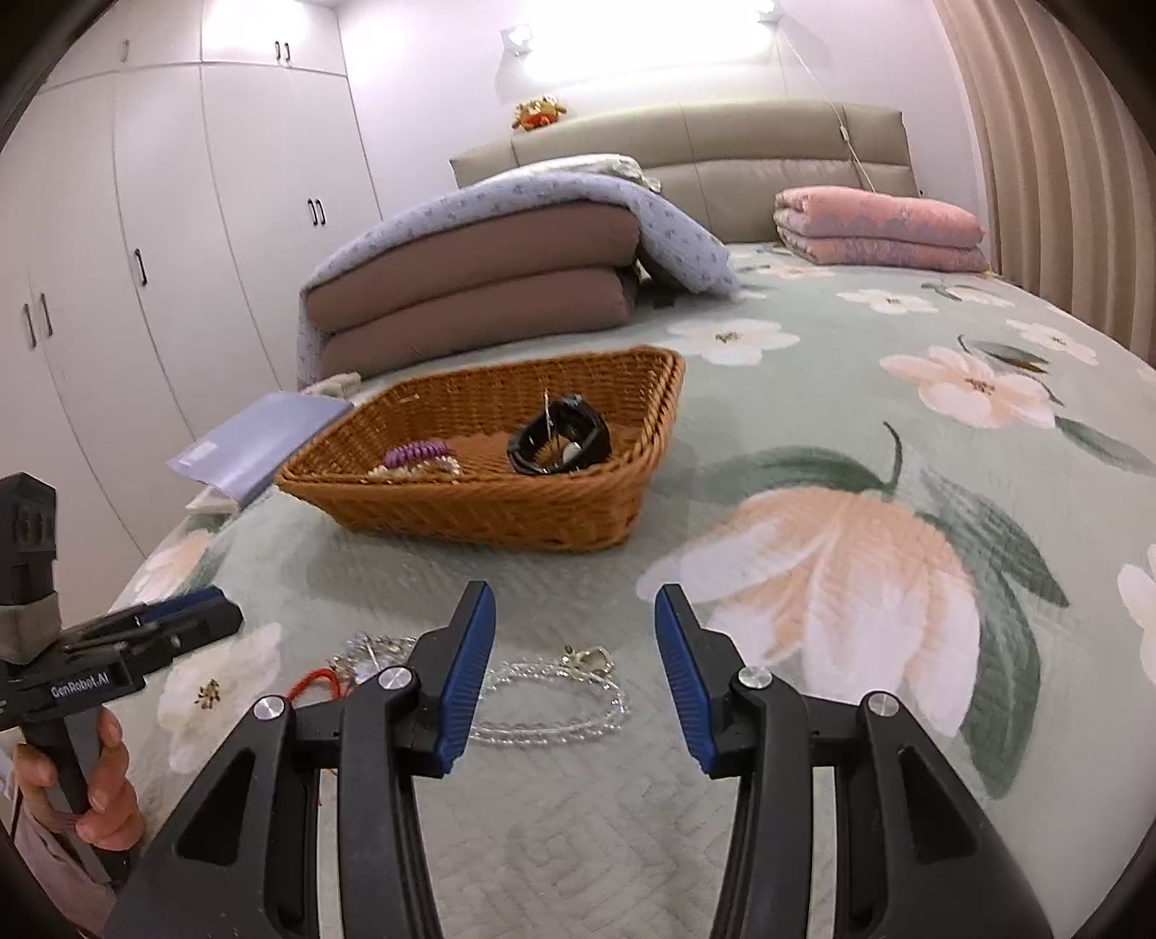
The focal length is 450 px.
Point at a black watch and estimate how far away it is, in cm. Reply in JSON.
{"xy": [561, 438], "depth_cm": 31.5}
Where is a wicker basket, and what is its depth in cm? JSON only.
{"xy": [506, 517], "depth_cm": 22.8}
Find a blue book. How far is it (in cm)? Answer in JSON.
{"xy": [268, 434], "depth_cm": 51.2}
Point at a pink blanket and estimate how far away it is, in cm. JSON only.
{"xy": [878, 224], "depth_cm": 81.8}
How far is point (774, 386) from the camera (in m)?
0.374
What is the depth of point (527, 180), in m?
0.582
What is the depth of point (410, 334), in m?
0.707
